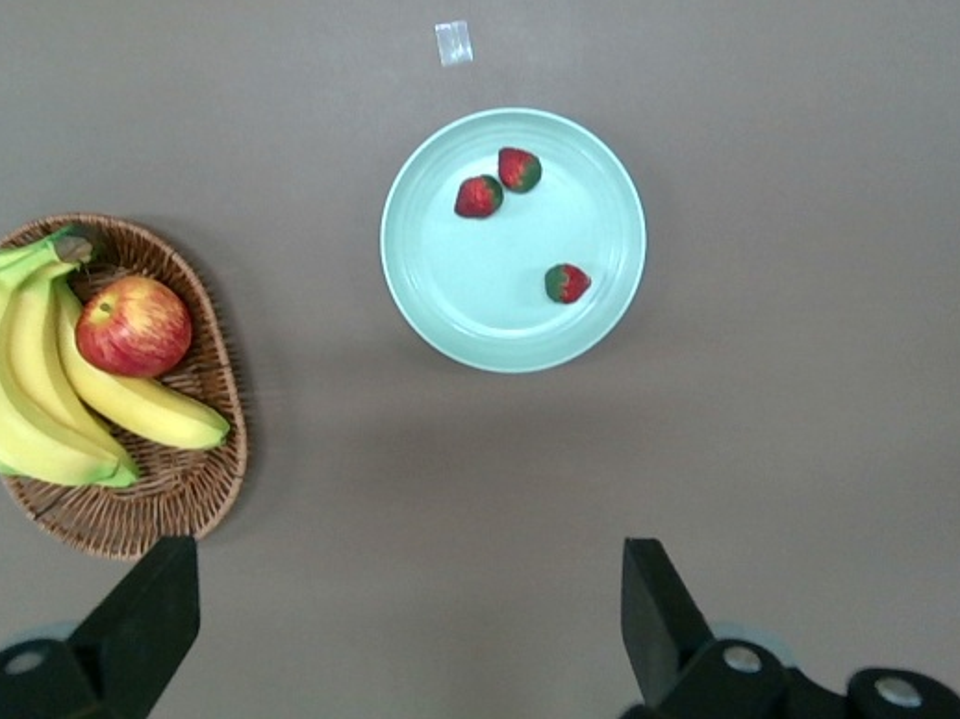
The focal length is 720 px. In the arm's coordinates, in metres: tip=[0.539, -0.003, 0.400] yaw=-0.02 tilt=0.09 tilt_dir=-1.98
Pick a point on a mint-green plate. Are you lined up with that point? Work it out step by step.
Mint-green plate: at (462, 275)
Where the gripper would land: (462, 273)
Offset right in the picture: about 0.000 m
Offset up in the picture: about -0.001 m
Picture right, in the arm's axes = (cos(yaw), sin(yaw)) = (cos(-0.02), sin(-0.02)) = (1.000, -0.020)
Picture up, in the arm's axes = (-sin(yaw), cos(yaw)) = (0.020, 1.000)
Move = offset right * picture right + offset up * picture up = 0.000 * (1.000, -0.020) + (-0.001) * (0.020, 1.000) = (0.000, -0.001) m
Target = tip + move = (0.539, -0.003) + (0.000, -0.001) = (0.539, -0.004) m
Length of the move = sqrt(0.000^2 + (-0.001)^2) = 0.001 m
Lined up (within 0.02 m)? 0.001 < 0.02, so yes
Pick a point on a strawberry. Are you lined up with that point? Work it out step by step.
Strawberry: at (479, 199)
Where the gripper would land: (462, 273)
Offset right in the picture: about 0.013 m
Offset up in the picture: about 0.058 m
Picture right, in the arm's axes = (cos(yaw), sin(yaw)) = (cos(-0.02), sin(-0.02)) = (1.000, -0.020)
Picture up, in the arm's axes = (-sin(yaw), cos(yaw)) = (0.020, 1.000)
Move = offset right * picture right + offset up * picture up = 0.013 * (1.000, -0.020) + 0.058 * (0.020, 1.000) = (0.014, 0.058) m
Target = tip + move = (0.539, -0.003) + (0.014, 0.058) = (0.553, 0.055) m
Length of the move = sqrt(0.014^2 + 0.058^2) = 0.060 m
Lined up (within 0.02 m)? 0.060 >= 0.02, so no
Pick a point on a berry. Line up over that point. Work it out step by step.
Berry: at (566, 282)
Where the gripper would land: (462, 273)
Offset right in the picture: about 0.077 m
Offset up in the picture: about -0.003 m
Picture right, in the arm's axes = (cos(yaw), sin(yaw)) = (cos(-0.02), sin(-0.02)) = (1.000, -0.020)
Picture up, in the arm's axes = (-sin(yaw), cos(yaw)) = (0.020, 1.000)
Move = offset right * picture right + offset up * picture up = 0.077 * (1.000, -0.020) + (-0.003) * (0.020, 1.000) = (0.077, -0.005) m
Target = tip + move = (0.539, -0.003) + (0.077, -0.005) = (0.616, -0.008) m
Length of the move = sqrt(0.077^2 + (-0.005)^2) = 0.077 m
Already lined up (within 0.02 m)? 0.077 >= 0.02, so no
